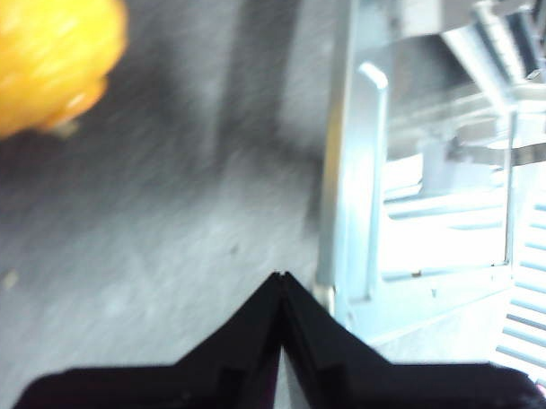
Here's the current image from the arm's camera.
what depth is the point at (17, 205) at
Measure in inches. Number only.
4.6
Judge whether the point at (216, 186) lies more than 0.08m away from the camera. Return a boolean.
true
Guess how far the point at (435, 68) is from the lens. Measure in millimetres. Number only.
305
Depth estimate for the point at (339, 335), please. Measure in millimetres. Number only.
89
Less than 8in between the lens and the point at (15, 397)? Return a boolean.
true
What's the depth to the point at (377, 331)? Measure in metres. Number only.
0.214
